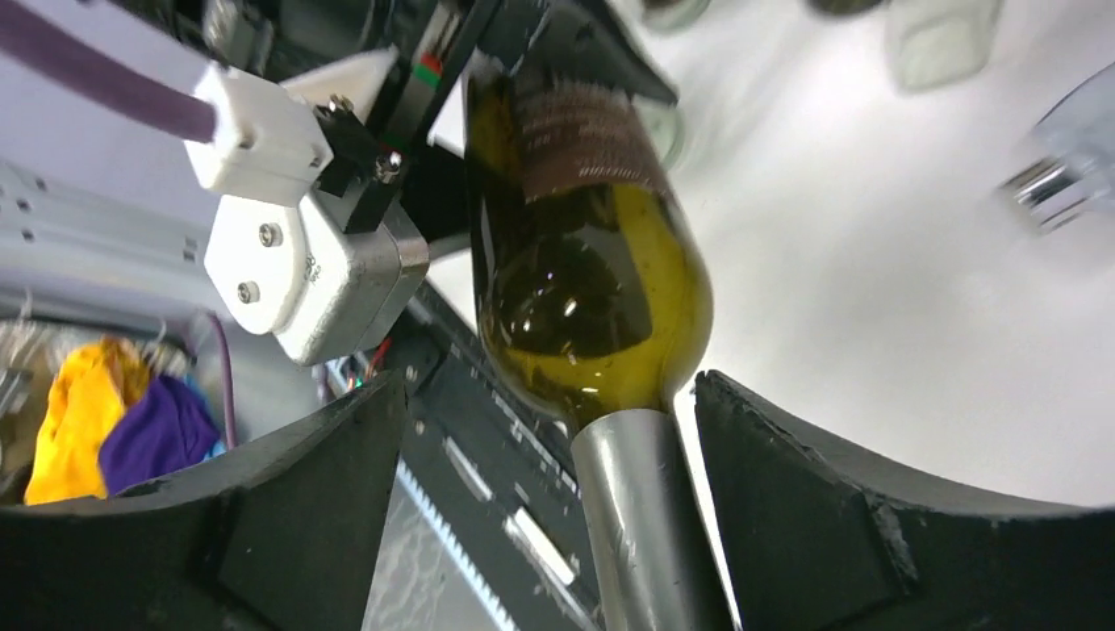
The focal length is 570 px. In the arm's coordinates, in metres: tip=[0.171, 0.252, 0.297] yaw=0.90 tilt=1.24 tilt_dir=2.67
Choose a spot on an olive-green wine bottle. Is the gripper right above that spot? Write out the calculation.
Olive-green wine bottle: pixel (591, 276)
Spot straight below the gripper: (548, 381)
Error right in the picture ≈ 0.016 m
Error up in the picture ≈ 0.024 m
Picture right, in the arm's axes = (cos(yaw), sin(yaw)) = (cos(0.90), sin(0.90)) = (0.622, 0.783)
Picture up, in the arm's axes = (-sin(yaw), cos(yaw)) = (-0.783, 0.622)
Move = error right × picture right + error up × picture up = 0.016 × (0.622, 0.783) + 0.024 × (-0.783, 0.622) = (-0.009, 0.027) m
New position = tip + move = (0.171, 0.252) + (-0.009, 0.027) = (0.162, 0.279) m
Distance to move = √((-0.009)² + 0.027²) = 0.028 m
Lined up (within 0.02 m)? 0.028 ≥ 0.02, so no
